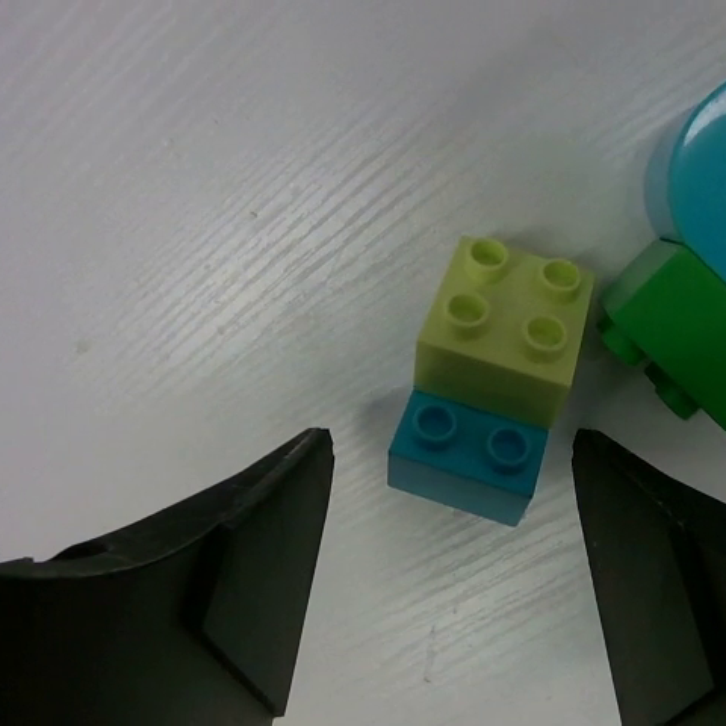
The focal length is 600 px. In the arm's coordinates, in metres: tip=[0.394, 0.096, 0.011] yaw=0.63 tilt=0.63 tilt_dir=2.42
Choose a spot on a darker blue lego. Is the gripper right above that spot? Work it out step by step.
Darker blue lego: at (471, 460)
Going straight down, the gripper lands at: (450, 443)
Error right in the picture ~ 0.009 m
Error up in the picture ~ 0.006 m (as if seen from straight overhead; perspective puts the point's pixel below the landing spot)
Picture right, in the arm's axes = (cos(yaw), sin(yaw)) = (cos(0.63), sin(0.63)) = (0.808, 0.589)
Picture up, in the arm's axes = (-sin(yaw), cos(yaw)) = (-0.589, 0.808)
Move = error right * picture right + error up * picture up = 0.009 * (0.808, 0.589) + 0.006 * (-0.589, 0.808) = (0.004, 0.010) m
New position = tip + move = (0.394, 0.096) + (0.004, 0.010) = (0.398, 0.106) m
Length of the move = sqrt(0.004**2 + 0.010**2) = 0.011 m
Lined up (within 0.02 m)? 0.011 < 0.02, so yes
